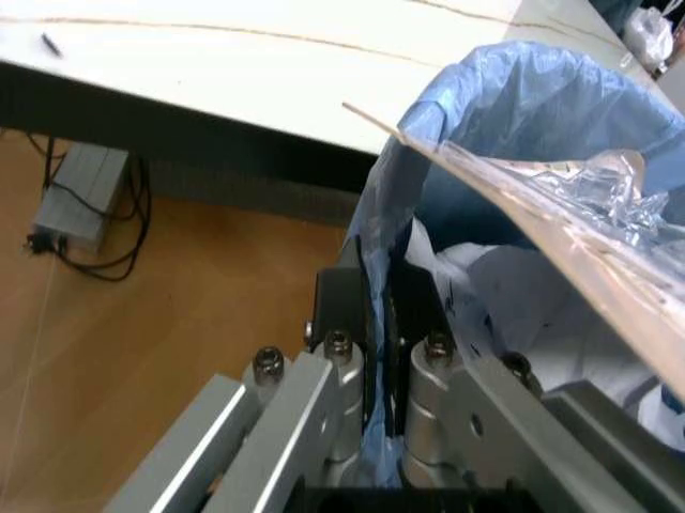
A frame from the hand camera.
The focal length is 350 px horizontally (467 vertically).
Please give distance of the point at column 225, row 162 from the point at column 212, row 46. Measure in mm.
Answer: about 48 millimeters
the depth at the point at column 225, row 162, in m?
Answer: about 0.203 meters
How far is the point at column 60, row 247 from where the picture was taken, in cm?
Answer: about 84.3 centimeters
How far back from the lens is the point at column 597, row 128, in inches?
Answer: about 6.8 inches
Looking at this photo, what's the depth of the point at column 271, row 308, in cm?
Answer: about 101.9 centimeters
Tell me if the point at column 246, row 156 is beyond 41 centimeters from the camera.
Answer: no
